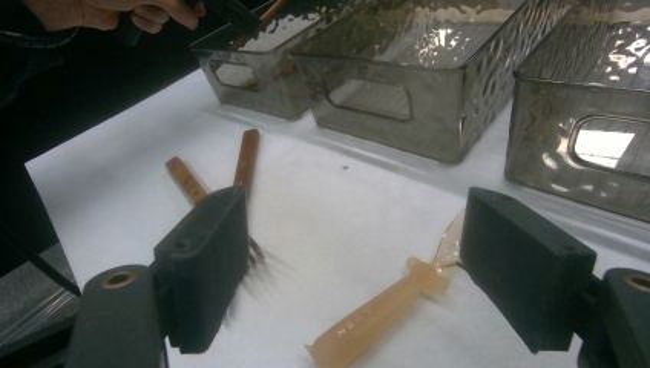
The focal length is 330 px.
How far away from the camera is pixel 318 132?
0.33 m

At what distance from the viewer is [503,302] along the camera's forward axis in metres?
0.08

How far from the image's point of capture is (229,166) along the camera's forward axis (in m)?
0.32

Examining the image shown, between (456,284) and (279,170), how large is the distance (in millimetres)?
173

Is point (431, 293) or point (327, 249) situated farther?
point (327, 249)

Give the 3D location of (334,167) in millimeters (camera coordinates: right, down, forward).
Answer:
(9, -14, 280)

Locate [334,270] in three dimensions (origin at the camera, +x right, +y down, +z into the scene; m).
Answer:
(0.006, 0.054, 0.207)

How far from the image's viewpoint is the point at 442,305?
0.17 m

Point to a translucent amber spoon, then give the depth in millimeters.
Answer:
[384,312], 170 millimeters

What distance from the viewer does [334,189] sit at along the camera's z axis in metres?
0.26

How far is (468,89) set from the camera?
211 mm

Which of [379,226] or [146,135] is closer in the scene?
[379,226]

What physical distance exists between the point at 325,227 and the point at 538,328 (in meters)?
0.17

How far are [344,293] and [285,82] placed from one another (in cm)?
21.4

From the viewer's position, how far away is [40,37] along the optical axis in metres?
0.29

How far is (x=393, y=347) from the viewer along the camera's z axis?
0.17 metres

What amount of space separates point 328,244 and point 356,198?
4.4 centimetres

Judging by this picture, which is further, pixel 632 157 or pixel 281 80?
pixel 281 80
